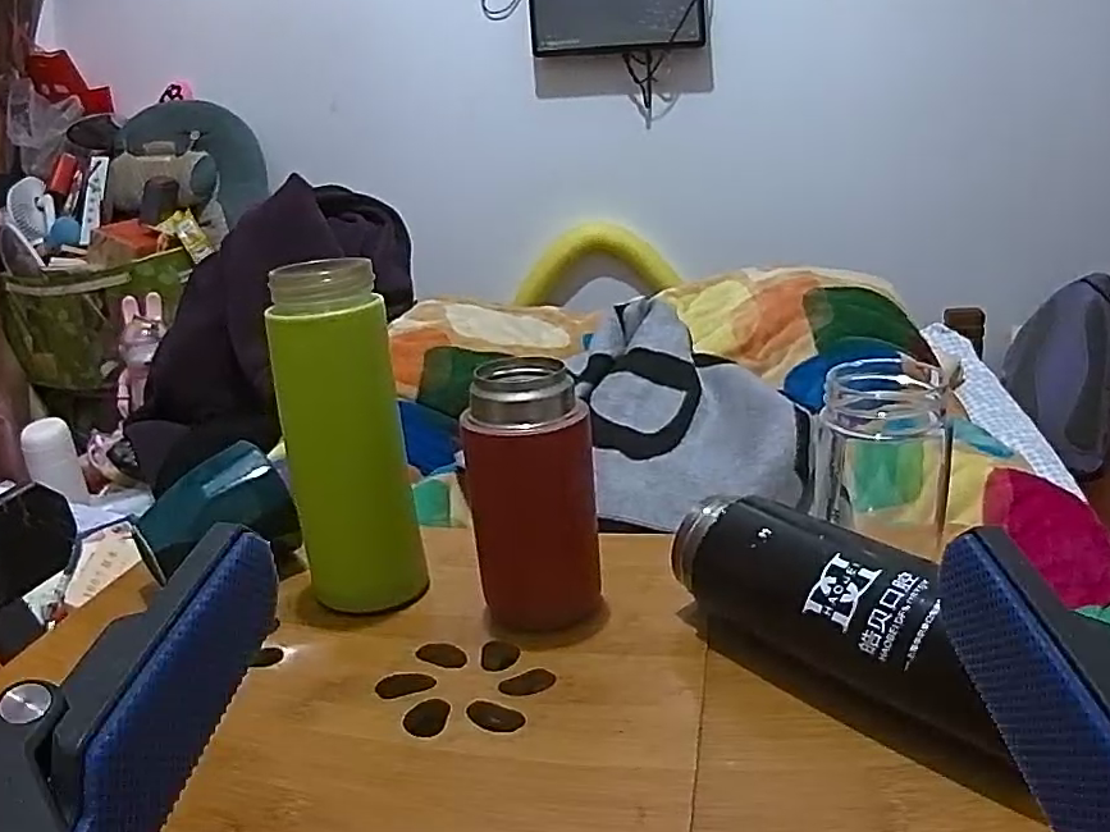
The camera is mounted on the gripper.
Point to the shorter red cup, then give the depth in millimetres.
(530, 496), 354mm
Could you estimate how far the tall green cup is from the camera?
371mm
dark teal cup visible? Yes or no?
Yes
